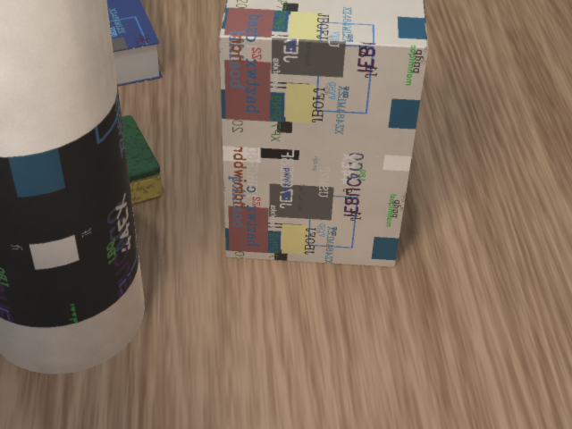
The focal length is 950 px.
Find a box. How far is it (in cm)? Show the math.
Position in the image: (319, 126)
Endpoints: (222, 133), (415, 133)
Span in the image = 415 - 222 = 193 px
Actual span ~ 10.2 cm
Depth = focal length * actual span / span in the image = 950 * 10.2 / 193 = 50.2 cm
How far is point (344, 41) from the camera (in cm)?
46.0
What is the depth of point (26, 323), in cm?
48.1
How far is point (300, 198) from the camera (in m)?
0.54
